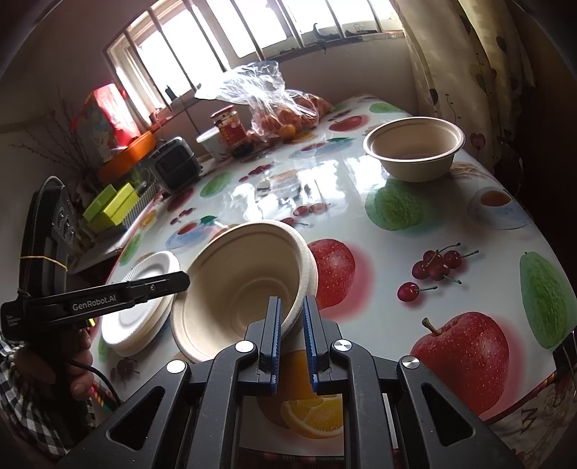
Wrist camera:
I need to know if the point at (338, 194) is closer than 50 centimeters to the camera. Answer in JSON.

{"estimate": true}

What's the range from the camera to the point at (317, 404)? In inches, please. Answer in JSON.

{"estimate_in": 4.9}

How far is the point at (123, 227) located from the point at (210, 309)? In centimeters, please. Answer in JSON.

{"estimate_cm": 60.1}

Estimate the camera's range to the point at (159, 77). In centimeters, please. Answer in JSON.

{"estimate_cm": 58.0}

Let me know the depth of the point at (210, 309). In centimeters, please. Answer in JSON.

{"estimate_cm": 19.0}

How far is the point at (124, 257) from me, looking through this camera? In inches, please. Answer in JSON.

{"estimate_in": 16.9}

